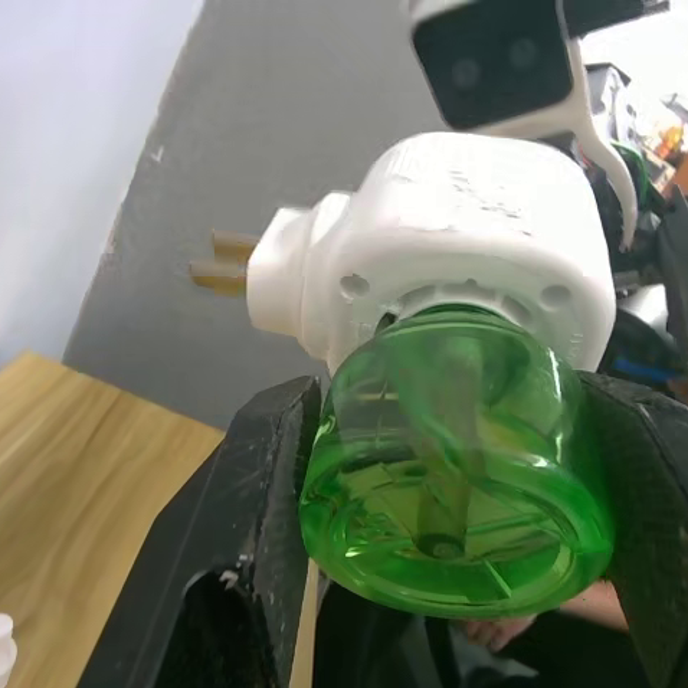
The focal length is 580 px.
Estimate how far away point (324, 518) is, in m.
0.08
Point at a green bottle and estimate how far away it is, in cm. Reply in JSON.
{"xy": [451, 503], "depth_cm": 7.3}
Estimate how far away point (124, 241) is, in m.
0.68
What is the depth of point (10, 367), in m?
0.45
